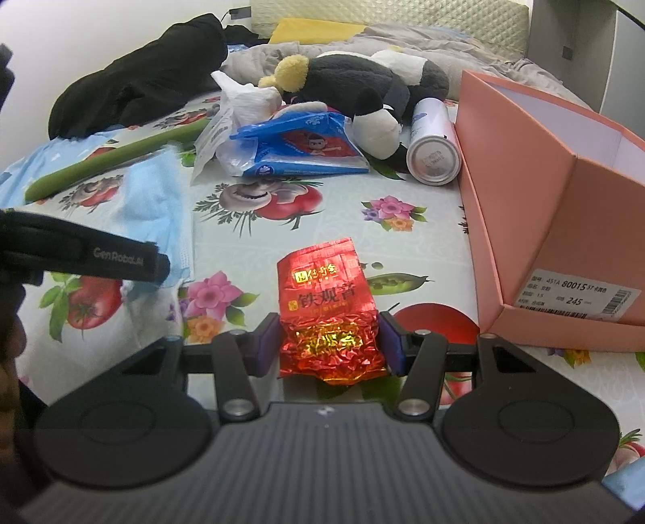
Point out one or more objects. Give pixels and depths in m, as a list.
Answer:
- open pink cardboard box (564,226): 0.102 m
- crinkled red foil packet (329,319): 0.138 m

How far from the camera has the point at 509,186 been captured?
157 millimetres

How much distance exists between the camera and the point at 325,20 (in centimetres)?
149.5

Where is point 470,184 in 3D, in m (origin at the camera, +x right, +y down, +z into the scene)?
(0.131, -0.060, 0.249)

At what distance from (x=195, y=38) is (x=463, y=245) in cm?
71.2

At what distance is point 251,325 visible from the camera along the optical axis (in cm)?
17.1

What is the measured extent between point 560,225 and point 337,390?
0.129m

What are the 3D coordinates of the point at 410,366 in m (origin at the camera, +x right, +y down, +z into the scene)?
(0.028, 0.040, 0.095)

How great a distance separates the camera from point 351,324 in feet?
0.437

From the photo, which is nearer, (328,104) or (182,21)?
(328,104)

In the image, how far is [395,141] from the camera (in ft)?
1.002

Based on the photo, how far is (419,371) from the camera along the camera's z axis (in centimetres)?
7.1

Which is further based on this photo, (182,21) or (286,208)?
(182,21)

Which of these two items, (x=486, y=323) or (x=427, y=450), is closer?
(x=427, y=450)

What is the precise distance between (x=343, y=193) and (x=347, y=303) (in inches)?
6.51

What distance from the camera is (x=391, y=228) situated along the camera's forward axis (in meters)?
0.245

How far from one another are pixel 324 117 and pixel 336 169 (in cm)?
5.7

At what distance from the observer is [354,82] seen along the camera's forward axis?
0.345 m
